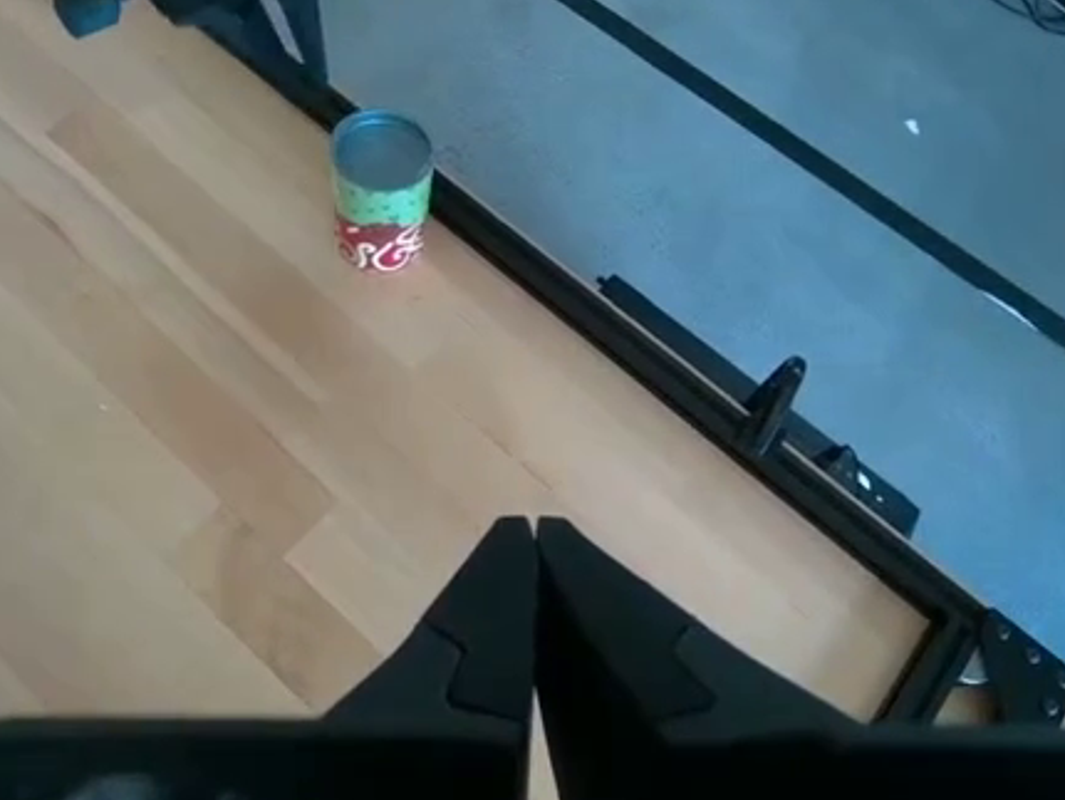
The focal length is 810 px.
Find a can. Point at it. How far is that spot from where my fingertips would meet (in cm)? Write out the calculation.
Where the fingertips would meet: pixel (532, 565), depth ≈ 10.9 cm
Can: pixel (380, 142), depth ≈ 49.1 cm
Ahead = object depth − fingertip depth = 49.1 − 10.9 = 38.2 cm
Right of the fingertips ≈ -5.6 cm
Down from the fingertips ≈ -19.3 cm
Distance = √(ahead² + right² + down²) = √(38.2² + (-5.6)² + (-19.3)²) = 43.2 cm
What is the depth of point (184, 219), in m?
0.549
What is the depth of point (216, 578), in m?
0.456
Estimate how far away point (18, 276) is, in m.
0.518
